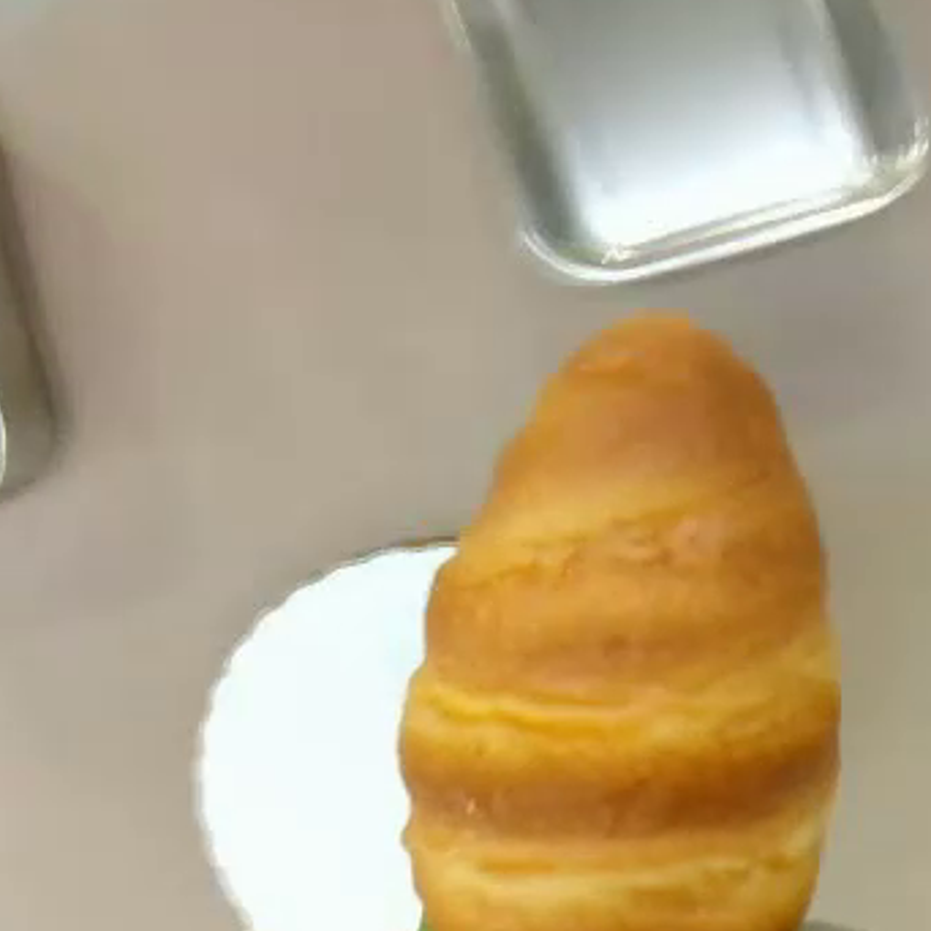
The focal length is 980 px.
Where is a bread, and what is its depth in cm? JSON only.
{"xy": [622, 714], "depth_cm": 10.5}
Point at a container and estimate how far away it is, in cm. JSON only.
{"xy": [700, 99], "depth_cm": 30.6}
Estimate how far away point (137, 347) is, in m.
0.362
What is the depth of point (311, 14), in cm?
31.6
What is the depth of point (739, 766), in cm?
10.6
